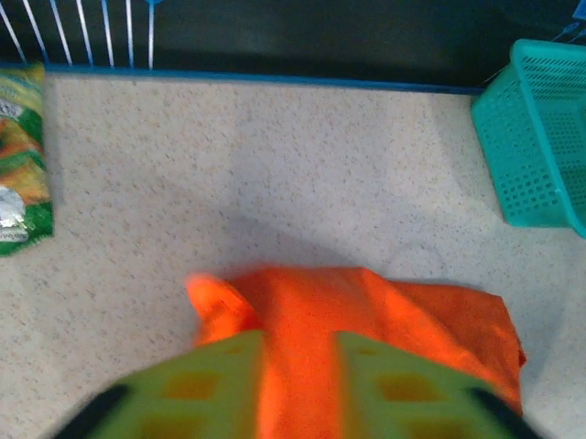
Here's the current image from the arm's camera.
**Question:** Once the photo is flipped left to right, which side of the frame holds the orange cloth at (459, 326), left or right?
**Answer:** Left.

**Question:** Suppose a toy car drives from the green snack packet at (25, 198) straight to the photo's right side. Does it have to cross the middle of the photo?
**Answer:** Yes.

